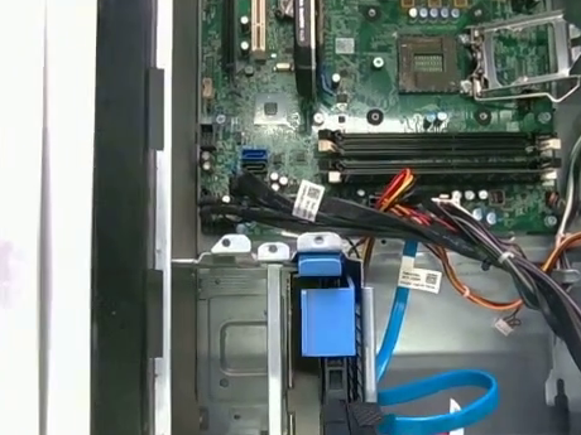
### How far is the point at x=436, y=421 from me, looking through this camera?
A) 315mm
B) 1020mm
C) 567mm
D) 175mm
D

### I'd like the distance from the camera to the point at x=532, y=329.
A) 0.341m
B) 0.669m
A

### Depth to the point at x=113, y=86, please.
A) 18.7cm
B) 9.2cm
A

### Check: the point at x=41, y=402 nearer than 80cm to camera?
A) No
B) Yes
B

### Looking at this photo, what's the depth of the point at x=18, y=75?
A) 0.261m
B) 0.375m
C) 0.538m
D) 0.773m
B

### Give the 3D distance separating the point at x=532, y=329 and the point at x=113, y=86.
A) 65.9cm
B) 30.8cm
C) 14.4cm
B

